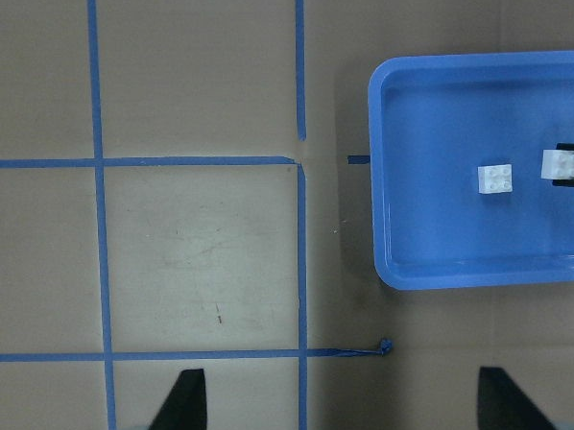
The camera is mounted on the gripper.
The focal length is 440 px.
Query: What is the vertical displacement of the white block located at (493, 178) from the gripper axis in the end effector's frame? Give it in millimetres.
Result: up 60 millimeters
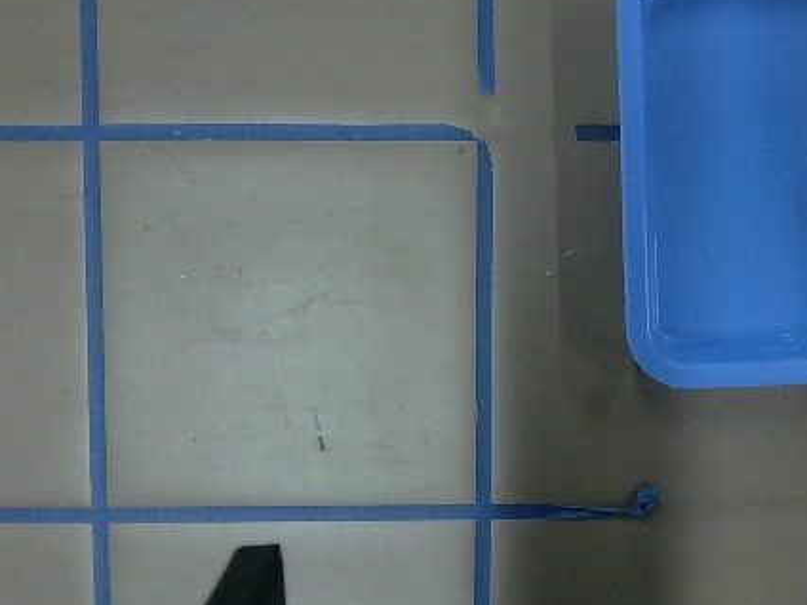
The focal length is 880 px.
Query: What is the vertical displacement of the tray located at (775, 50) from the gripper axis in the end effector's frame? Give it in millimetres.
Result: up 130 millimeters
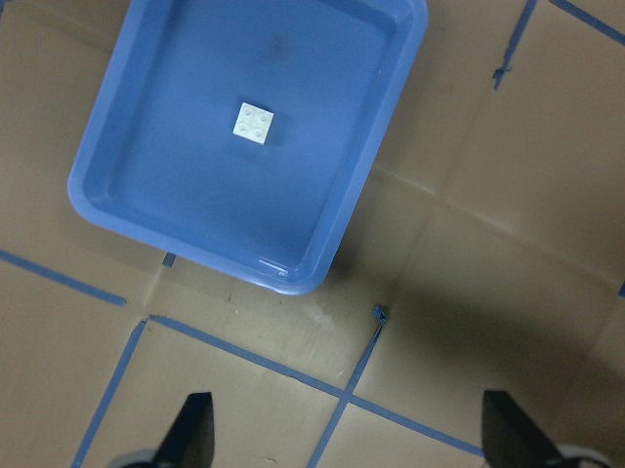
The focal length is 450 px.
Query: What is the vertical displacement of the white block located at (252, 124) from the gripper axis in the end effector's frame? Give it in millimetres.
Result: up 139 millimeters
